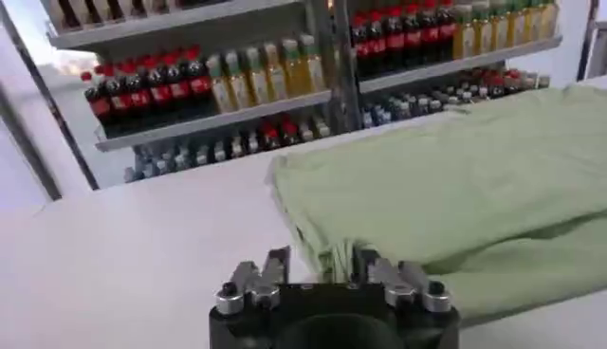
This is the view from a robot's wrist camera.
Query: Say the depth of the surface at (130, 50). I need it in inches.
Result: 51.5
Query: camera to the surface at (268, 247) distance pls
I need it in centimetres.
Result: 30.3
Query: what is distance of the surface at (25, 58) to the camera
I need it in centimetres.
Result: 93.4
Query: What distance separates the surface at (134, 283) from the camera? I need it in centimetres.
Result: 29.0
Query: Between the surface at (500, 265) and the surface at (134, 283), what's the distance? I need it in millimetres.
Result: 315
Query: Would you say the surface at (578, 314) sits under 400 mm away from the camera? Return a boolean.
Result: True
